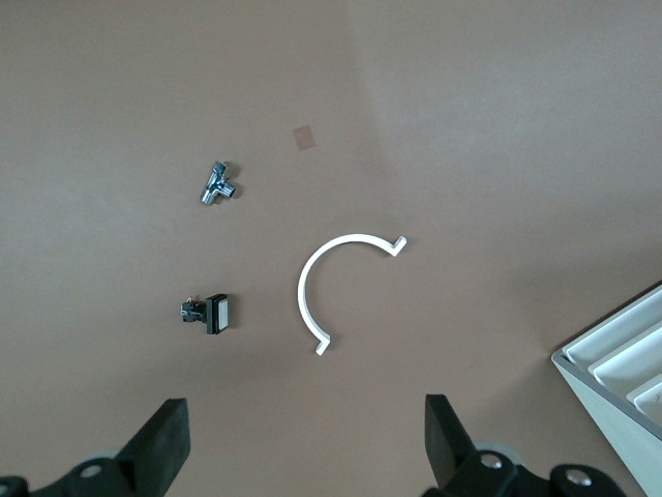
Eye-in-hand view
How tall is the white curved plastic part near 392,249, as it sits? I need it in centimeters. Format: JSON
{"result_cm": 2.2}

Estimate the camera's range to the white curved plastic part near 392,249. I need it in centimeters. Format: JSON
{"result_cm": 53.7}

